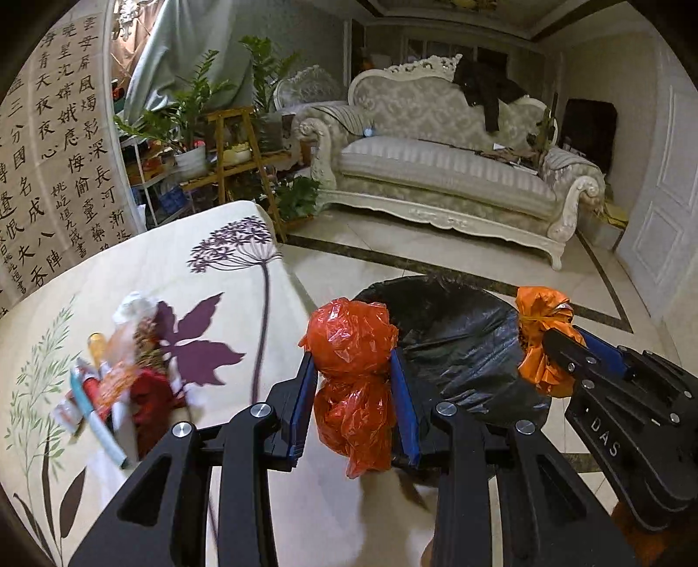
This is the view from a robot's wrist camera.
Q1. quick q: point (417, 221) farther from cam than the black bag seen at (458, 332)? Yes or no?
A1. yes

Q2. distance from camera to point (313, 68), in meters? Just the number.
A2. 2.589

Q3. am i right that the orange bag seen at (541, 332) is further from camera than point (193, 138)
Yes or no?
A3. no

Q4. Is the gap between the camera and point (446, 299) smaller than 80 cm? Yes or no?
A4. yes

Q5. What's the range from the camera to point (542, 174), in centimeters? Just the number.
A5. 123.7

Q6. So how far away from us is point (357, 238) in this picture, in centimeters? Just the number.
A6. 146.7

